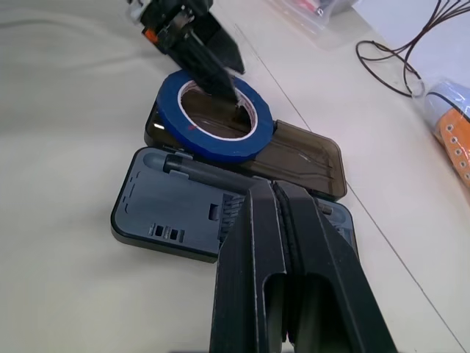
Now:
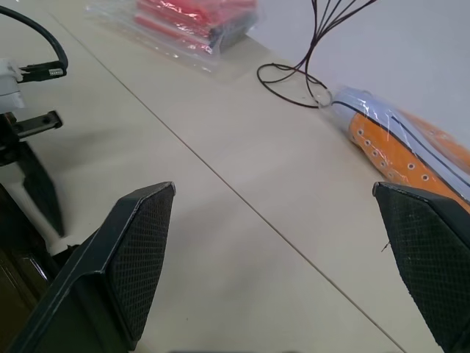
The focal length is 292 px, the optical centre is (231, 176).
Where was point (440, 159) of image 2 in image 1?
out of view
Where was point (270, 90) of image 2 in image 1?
[367, 67]
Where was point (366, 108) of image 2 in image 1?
[464, 105]
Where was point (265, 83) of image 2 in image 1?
[362, 59]
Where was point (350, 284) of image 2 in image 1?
[404, 252]
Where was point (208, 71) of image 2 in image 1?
[311, 34]
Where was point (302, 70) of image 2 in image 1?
[402, 56]
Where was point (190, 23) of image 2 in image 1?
out of view
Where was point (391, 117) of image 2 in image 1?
out of view
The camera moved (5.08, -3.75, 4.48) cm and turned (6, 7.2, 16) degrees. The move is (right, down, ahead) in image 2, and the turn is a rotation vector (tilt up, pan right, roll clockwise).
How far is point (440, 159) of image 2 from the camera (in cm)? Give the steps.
Same point in image 1: out of view, so can't triangulate
Depth by eye ~ 35.0 cm
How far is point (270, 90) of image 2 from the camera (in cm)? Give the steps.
Same point in image 1: (367, 67)
Lens distortion: small
Without the rotation = (367, 67) rotated by (-6, -7.2, -16) degrees = (293, 79)
Parallax in x = 293 - 270 = 23 px
Pixels from centre = 293 - 231 = 62 px
Depth = (focal length * move right - pixels from centre * move ahead) / parallax = (292 * 5.08 - 62 * 4.48) / 23 = (1483.36 - 277.76) / 23 = 1205.6 / 23 = 52.4 cm
